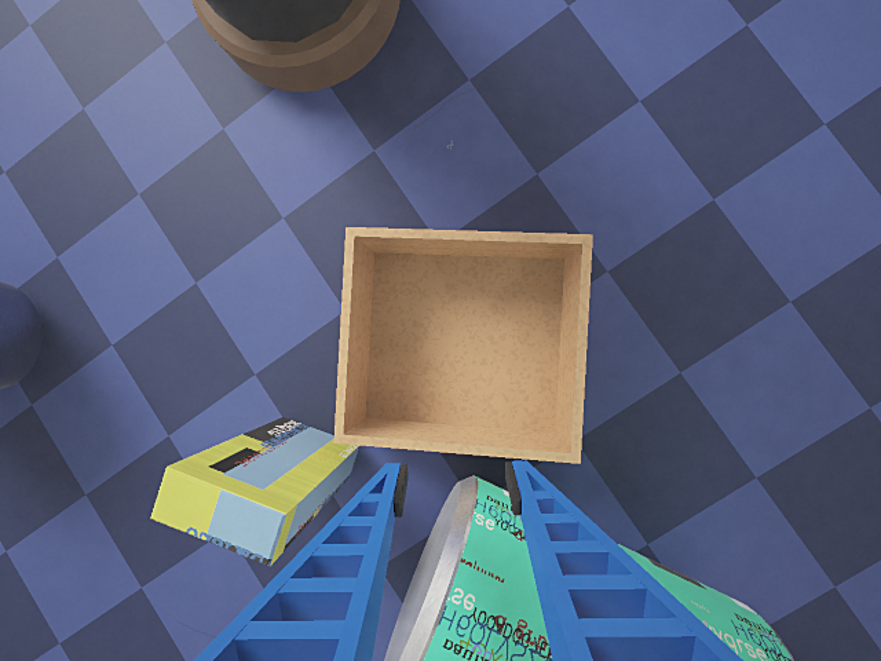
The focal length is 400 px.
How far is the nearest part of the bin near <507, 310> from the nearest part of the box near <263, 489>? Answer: 1 cm
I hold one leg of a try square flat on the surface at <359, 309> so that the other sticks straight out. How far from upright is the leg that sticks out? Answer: 90°
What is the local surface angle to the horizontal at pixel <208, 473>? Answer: 90°
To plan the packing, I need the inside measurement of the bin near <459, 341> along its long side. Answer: 8 cm
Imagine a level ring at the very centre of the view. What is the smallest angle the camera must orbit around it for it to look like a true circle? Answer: 5°
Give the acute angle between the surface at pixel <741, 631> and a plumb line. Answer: 19°
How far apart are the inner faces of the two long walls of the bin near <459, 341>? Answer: 7 cm
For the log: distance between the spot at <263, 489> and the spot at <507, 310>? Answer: 11 cm
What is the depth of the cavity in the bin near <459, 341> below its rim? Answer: 3 cm
